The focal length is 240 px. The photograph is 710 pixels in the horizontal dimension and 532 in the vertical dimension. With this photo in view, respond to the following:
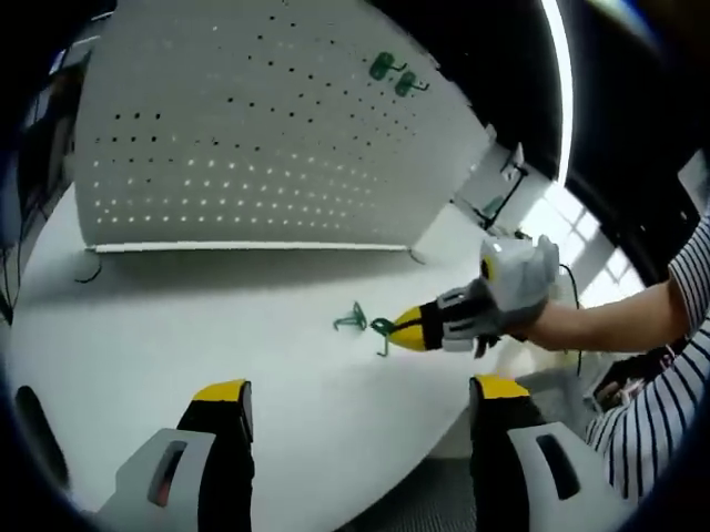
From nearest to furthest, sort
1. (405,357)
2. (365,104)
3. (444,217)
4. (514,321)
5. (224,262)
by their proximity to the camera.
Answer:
(514,321), (365,104), (224,262), (405,357), (444,217)

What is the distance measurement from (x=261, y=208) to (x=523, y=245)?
12.52 inches

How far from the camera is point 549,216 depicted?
3.513m

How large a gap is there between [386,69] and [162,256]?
388 millimetres

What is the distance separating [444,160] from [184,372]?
21.27 inches

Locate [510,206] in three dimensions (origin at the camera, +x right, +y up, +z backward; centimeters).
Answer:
(314.6, 133.4, -398.6)

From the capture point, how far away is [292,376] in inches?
9.00

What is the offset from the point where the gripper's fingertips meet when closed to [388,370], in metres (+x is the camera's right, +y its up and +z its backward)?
(0.044, -0.083, -0.171)

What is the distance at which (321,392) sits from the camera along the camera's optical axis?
0.754 ft

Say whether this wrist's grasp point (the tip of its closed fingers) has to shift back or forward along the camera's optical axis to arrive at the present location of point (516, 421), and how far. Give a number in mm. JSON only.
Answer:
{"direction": "back", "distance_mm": 66}

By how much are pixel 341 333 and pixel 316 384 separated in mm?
87

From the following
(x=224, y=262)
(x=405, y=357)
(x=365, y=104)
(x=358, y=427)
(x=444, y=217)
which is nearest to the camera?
(x=358, y=427)

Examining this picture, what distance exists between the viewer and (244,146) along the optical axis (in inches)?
8.78

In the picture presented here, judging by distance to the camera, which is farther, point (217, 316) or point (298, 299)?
point (298, 299)

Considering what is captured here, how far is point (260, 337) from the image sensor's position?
0.797 feet

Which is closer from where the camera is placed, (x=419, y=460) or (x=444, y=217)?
(x=419, y=460)

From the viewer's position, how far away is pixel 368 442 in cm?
20.5

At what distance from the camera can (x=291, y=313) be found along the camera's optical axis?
0.291 meters

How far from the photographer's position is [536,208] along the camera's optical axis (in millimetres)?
3683

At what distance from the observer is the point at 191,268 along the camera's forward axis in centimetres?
25.3

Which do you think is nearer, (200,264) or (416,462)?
(416,462)

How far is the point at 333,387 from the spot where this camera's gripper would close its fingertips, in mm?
145

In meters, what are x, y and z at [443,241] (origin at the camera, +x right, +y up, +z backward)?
(0.329, 0.118, -0.867)

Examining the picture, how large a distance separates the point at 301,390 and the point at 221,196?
249mm

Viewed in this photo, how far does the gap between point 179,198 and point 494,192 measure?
5.042m

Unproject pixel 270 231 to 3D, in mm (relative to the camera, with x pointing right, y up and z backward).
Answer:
(-135, 62, -340)

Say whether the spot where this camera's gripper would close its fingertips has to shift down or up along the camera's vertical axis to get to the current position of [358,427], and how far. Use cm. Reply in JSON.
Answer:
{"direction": "down", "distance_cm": 11.9}
